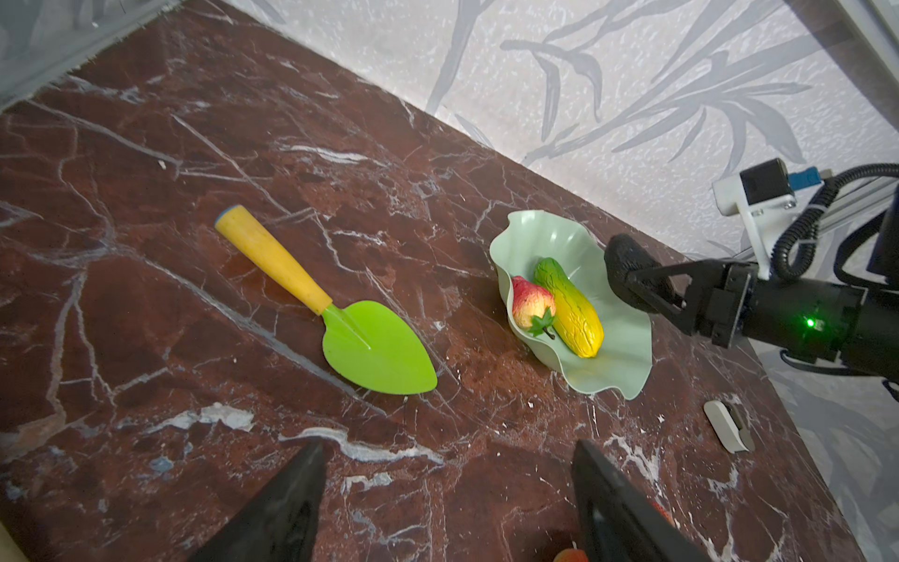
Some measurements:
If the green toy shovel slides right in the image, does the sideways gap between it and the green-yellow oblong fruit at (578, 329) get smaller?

yes

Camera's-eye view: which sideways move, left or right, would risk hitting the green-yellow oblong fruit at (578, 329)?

right

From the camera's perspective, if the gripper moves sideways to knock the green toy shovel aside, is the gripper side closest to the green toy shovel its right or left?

left

